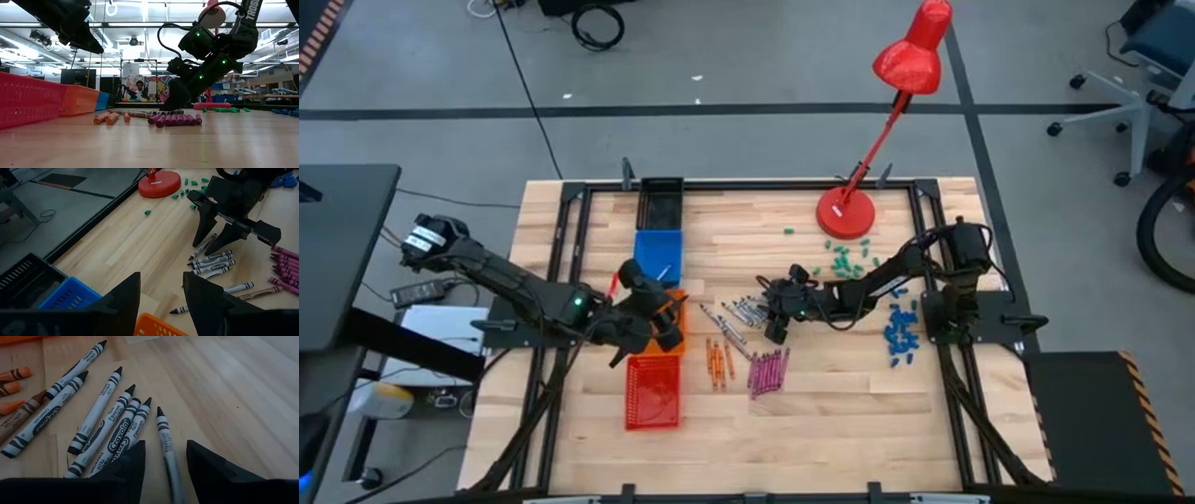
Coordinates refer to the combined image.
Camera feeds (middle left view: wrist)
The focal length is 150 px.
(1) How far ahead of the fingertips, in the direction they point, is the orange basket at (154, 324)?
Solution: Approx. 5.6 centimeters
